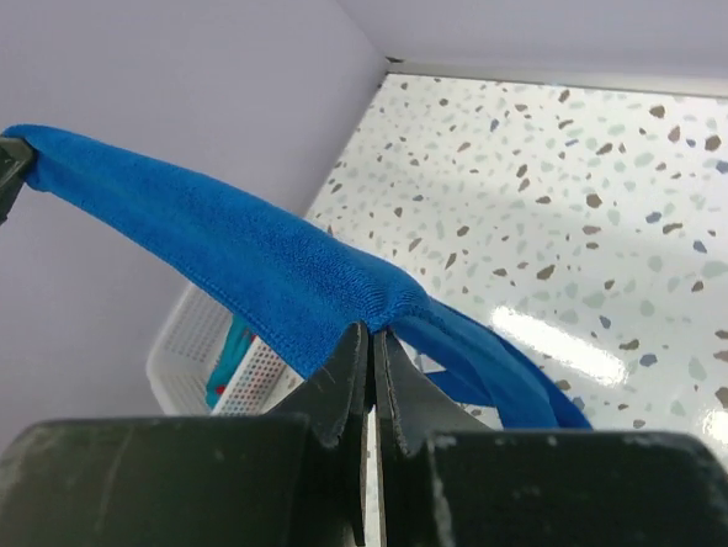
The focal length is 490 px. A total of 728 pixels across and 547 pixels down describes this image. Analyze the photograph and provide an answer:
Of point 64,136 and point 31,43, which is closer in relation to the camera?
point 64,136

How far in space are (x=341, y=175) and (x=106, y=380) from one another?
0.55 metres

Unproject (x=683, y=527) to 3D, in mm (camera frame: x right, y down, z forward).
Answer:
(19, 15, 28)

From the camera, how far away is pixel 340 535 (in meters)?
0.06

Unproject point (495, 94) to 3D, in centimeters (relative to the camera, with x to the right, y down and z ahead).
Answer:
(20.1, -27.3, 72.9)

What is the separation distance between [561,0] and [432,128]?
0.27m

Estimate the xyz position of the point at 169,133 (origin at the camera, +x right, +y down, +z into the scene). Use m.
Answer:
(-0.310, -0.223, 0.777)

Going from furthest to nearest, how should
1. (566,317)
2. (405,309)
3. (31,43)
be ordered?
(31,43), (566,317), (405,309)

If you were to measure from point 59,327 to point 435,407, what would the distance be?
0.86m

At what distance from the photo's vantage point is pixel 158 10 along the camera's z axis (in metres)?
0.71

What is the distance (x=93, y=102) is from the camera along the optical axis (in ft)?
2.30

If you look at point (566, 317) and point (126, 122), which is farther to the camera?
point (126, 122)

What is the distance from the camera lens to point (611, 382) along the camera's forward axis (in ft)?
1.58

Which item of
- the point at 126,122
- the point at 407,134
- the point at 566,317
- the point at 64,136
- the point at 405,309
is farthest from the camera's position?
the point at 407,134

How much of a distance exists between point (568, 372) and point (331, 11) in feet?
2.41

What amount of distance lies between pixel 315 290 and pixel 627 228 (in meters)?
0.48

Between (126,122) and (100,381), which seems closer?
(126,122)

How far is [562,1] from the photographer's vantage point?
567 mm

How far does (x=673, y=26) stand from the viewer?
0.51 meters

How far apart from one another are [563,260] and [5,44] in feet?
2.45

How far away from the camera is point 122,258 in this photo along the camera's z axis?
801 millimetres

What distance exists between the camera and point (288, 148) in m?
0.91

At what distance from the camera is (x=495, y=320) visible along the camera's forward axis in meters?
0.59
